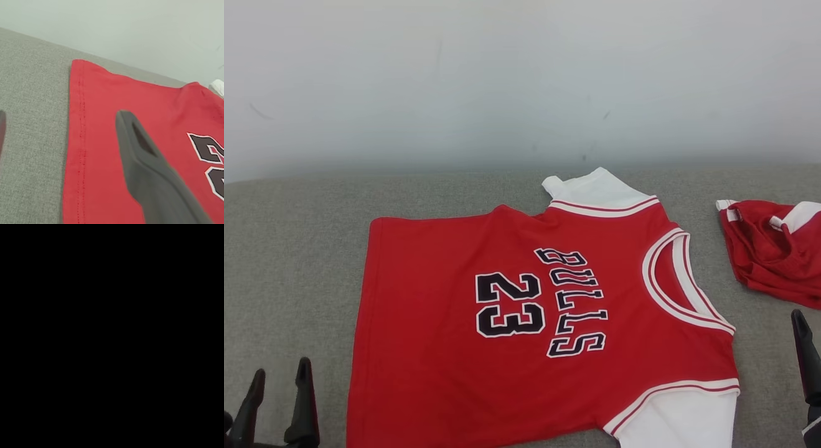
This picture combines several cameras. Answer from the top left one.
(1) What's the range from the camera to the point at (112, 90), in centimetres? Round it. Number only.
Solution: 34
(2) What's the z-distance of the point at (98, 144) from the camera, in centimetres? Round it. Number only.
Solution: 26
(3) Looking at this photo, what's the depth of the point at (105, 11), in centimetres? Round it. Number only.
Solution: 56
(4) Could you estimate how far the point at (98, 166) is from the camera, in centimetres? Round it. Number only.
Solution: 24
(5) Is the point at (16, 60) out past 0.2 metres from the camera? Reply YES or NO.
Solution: YES
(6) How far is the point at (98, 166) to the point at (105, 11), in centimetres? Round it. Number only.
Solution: 41
